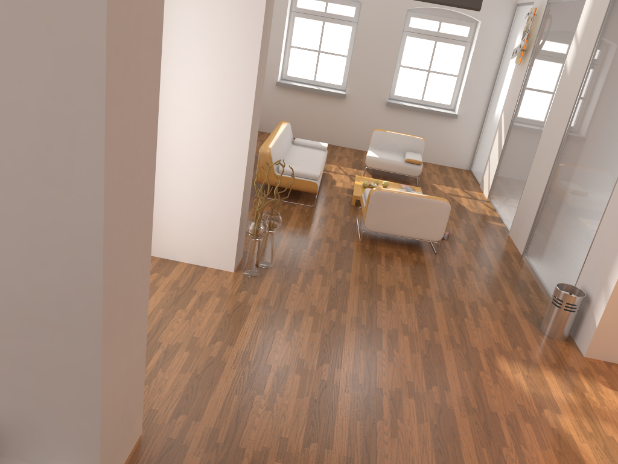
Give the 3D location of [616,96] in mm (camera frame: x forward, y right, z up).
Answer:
(4965, 2853, 1257)

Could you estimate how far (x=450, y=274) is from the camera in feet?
18.7

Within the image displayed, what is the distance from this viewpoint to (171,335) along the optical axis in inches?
155

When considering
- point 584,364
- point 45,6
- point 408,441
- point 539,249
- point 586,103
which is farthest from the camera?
point 539,249

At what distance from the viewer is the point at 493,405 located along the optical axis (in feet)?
12.4

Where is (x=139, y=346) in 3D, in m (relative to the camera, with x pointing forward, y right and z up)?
(2.69, -0.86, -0.58)

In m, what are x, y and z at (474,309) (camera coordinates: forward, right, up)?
(5.07, 1.57, -0.73)

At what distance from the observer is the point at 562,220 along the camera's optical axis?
562 cm

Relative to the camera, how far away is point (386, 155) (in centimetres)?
877

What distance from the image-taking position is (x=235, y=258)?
4.92 metres

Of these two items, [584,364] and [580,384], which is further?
[584,364]

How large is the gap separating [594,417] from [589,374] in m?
0.59

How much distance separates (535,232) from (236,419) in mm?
4523

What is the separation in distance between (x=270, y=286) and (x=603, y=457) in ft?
9.22

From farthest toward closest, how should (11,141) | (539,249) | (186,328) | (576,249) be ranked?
(539,249), (576,249), (186,328), (11,141)

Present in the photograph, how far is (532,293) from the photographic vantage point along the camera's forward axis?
5.59m

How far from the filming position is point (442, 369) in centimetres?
408

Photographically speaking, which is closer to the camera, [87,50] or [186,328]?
[87,50]

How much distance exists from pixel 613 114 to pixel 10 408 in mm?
5230

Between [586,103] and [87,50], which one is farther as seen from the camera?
[586,103]

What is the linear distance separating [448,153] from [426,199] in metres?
4.73

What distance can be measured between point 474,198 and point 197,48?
5633 mm

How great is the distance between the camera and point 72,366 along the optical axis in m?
2.28
